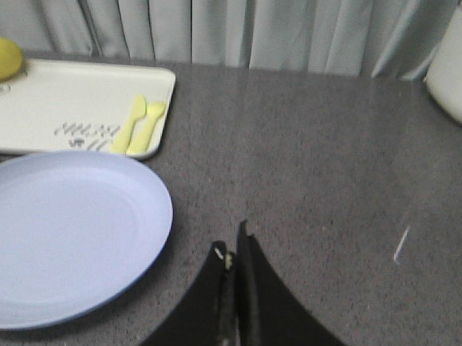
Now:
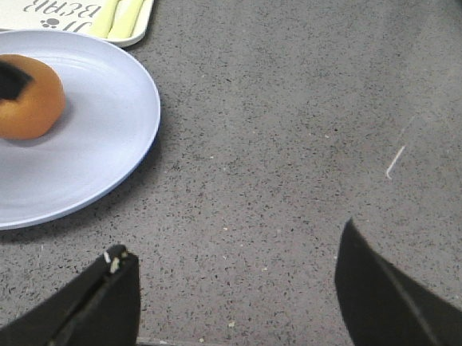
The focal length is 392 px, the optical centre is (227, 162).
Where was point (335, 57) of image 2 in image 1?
[326, 158]
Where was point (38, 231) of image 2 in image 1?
[61, 329]
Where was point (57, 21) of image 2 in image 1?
[83, 140]
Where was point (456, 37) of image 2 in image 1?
[434, 134]
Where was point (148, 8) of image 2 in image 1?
[161, 126]
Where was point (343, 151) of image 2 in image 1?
[340, 242]
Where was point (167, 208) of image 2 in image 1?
hidden
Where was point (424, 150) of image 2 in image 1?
[416, 237]
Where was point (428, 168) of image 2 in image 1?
[421, 254]
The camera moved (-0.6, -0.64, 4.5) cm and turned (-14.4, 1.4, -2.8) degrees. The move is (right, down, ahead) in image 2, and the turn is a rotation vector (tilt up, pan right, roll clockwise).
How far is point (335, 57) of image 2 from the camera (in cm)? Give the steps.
In image 1: (326, 158)
Lens distortion: small
Without the rotation = (326, 158) rotated by (14.4, -1.4, 2.8) degrees = (321, 62)
Parallax in x = 321 - 335 = -14 px
Pixels from centre = 321 - 227 = 94 px
Depth = (focal length * move right - pixels from centre * move ahead) / parallax = (392 * (-0.6) - 94 * 4.5) / (-14) = (-235.2 - 423) / (-14) = -658.2 / (-14) = 47.0 cm
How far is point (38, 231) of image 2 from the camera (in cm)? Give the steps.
In image 1: (61, 329)
Lens distortion: small
Without the rotation = (61, 329) rotated by (14.4, -1.4, 2.8) degrees = (56, 215)
Parallax in x = 56 - 38 = 18 px
Pixels from centre = 56 - 227 = -171 px
Depth = (focal length * move right - pixels from centre * move ahead) / parallax = (392 * (-0.6) - (-171) * 4.5) / 18 = (-235.2 - (-769.5)) / 18 = 534.3 / 18 = 29.7 cm
